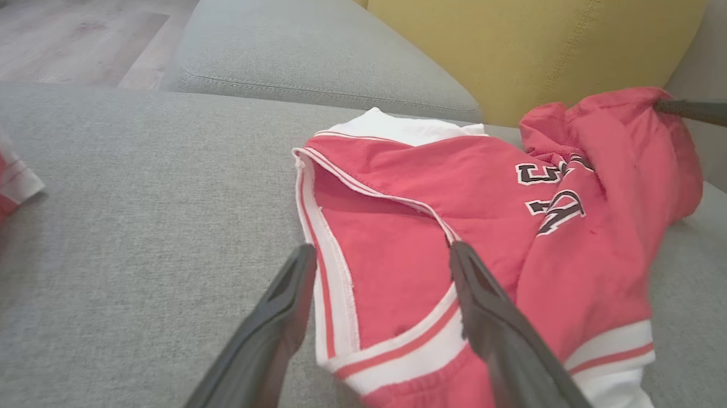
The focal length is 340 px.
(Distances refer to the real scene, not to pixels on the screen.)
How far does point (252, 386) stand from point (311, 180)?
162 millimetres

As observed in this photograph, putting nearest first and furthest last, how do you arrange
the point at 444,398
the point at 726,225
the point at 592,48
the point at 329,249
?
the point at 444,398 < the point at 329,249 < the point at 726,225 < the point at 592,48

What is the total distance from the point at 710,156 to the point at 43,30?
7.314 feet

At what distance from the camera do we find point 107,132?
0.810 feet

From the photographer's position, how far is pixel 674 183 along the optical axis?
0.26 m

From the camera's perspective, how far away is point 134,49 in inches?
56.73

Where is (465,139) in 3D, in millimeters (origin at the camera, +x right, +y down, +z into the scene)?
(80, -50, 264)

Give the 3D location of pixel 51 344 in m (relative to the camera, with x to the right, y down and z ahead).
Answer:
(-0.119, 0.053, 0.126)

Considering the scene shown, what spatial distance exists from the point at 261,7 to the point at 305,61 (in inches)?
13.01

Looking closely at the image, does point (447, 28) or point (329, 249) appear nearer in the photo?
point (329, 249)

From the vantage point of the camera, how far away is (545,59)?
59.1 cm

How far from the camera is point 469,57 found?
0.78 metres

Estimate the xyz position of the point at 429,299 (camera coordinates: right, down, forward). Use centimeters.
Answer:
(3.1, 4.5, 15.7)

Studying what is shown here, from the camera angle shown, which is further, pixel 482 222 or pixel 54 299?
pixel 482 222

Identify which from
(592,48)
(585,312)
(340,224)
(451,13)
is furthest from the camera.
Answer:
(451,13)

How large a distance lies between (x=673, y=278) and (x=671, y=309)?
4.0 cm

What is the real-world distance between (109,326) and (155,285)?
24mm

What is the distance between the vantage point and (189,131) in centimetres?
26.8

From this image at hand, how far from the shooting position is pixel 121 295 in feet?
0.48

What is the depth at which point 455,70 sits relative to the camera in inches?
32.44

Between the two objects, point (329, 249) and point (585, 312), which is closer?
point (585, 312)

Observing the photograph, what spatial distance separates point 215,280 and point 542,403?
0.15 metres

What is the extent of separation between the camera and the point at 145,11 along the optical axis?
1932mm
